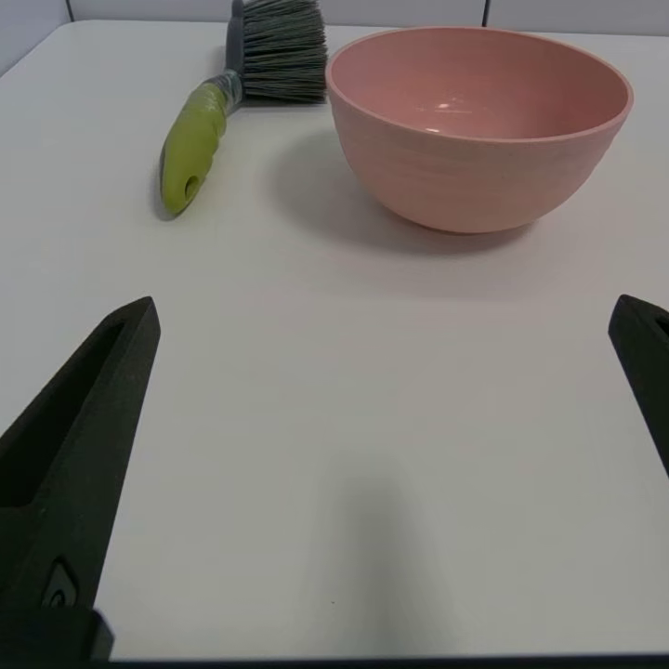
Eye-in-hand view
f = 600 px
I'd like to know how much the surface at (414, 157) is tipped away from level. 78 degrees.
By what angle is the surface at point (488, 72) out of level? 74 degrees.
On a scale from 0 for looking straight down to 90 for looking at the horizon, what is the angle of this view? 47 degrees.
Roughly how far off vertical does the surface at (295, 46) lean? 65 degrees.
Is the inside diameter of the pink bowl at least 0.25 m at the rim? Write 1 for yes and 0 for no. 0
